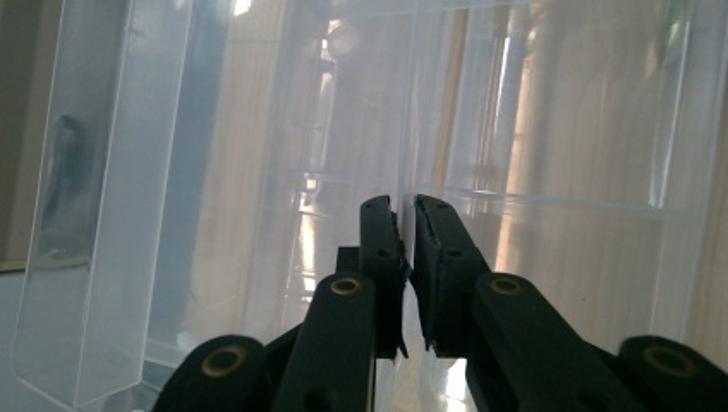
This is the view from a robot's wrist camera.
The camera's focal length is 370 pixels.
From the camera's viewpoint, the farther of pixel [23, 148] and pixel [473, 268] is pixel [23, 148].
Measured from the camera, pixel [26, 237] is 101.4 cm away.
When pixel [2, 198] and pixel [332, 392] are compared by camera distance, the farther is pixel [2, 198].
